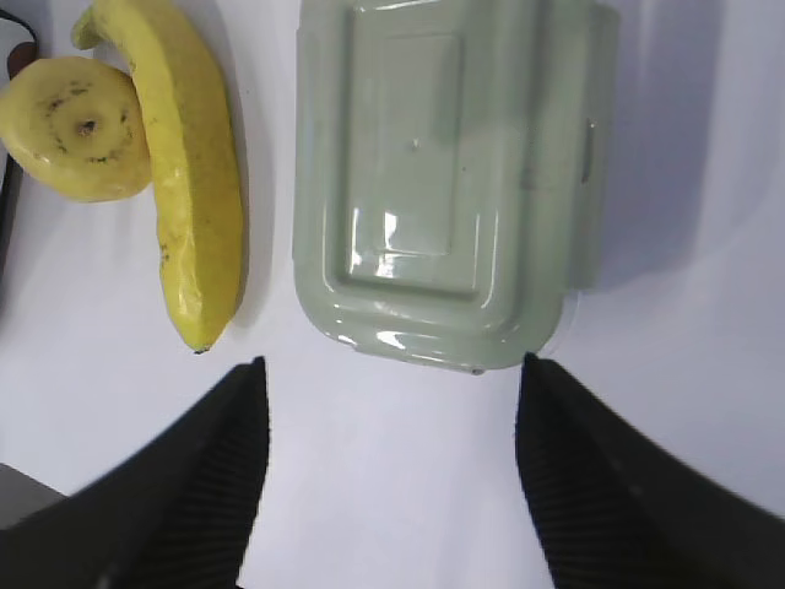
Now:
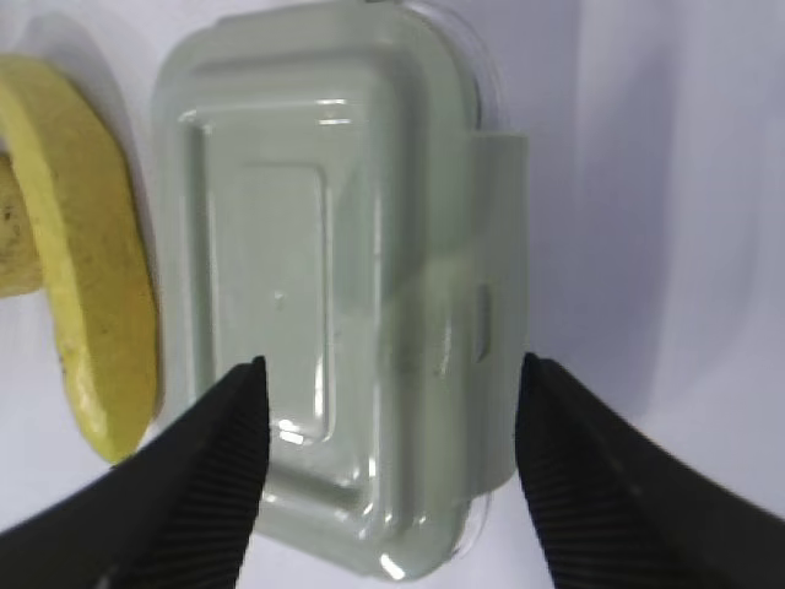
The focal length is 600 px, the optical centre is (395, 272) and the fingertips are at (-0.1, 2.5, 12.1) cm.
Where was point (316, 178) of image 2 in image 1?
[455, 41]
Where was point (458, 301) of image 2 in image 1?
[569, 132]
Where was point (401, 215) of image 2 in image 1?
[530, 64]
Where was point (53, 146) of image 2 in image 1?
[173, 57]
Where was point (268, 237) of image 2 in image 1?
[411, 95]
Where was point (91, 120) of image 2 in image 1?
[202, 46]
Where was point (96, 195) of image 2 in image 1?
[205, 104]
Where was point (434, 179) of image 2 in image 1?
[558, 39]
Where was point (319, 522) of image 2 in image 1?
[437, 322]
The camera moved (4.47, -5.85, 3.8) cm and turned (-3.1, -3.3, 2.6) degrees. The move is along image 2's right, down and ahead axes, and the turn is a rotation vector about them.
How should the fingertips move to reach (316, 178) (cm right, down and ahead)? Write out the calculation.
Match in image 1: (455, 41)
Lens distortion: small
With the camera's turn undone = (455, 41) rotated by (3.1, 3.3, -2.6) degrees = (480, -2)
Disparity in y = -2 - 178 = -180 px
Pixels from centre = -2 - 272 = -274 px
Depth = (focal length · move down - pixels from centre · move ahead) / disparity = (600 · (-5.85) - (-274) · 3.8) / (-180) = (-3510 - (-1041.2)) / (-180) = -2468.8 / (-180) = 13.7 cm
Right of the camera = (x - centre x) · depth / focal length = (316 - 395) · 13.7 / 600 = -1.8 cm
Down from the camera = (y - centre y) · depth / focal length = (178 - 272) · 13.7 / 600 = -2.1 cm
From the fingertips = (right, down, depth) - fingertips = (-1.8, -2.1, 13.7) - (-0.1, 2.5, 12.1) = (-1.7, -4.6, 1.6) cm
Between the fingers? no
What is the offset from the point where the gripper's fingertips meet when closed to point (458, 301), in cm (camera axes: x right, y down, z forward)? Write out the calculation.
Match in image 1: (569, 132)
Lens distortion: small
With the camera's turn undone = (569, 132) rotated by (3.1, 3.3, -2.6) degrees = (602, 85)
Disparity in y = 85 - 301 = -216 px
Pixels from centre = 85 - 272 = -187 px
Depth = (focal length · move down - pixels from centre · move ahead) / disparity = (600 · (-5.85) - (-187) · 3.8) / (-216) = (-3510 - (-710.6)) / (-216) = -2799.4 / (-216) = 13.0 cm
Right of the camera = (x - centre x) · depth / focal length = (458 - 395) · 13.0 / 600 = 1.4 cm
Down from the camera = (y - centre y) · depth / focal length = (301 - 272) · 13.0 / 600 = 0.6 cm
From the fingertips = (right, down, depth) - fingertips = (1.4, 0.6, 13.0) - (-0.1, 2.5, 12.1) = (1.5, -1.9, 0.9) cm
Between the fingers? no
